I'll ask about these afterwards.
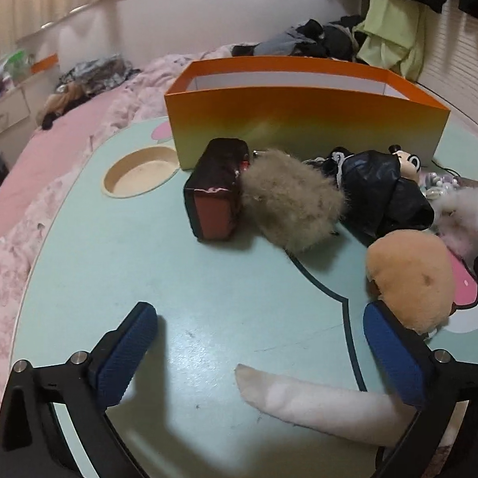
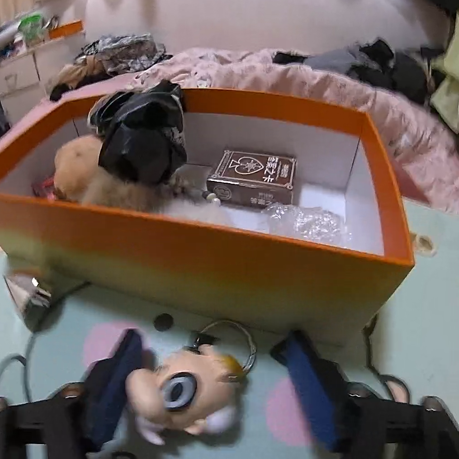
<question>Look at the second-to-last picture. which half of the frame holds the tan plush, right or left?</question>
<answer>right</answer>
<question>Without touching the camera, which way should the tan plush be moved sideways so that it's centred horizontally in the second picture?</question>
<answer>right</answer>
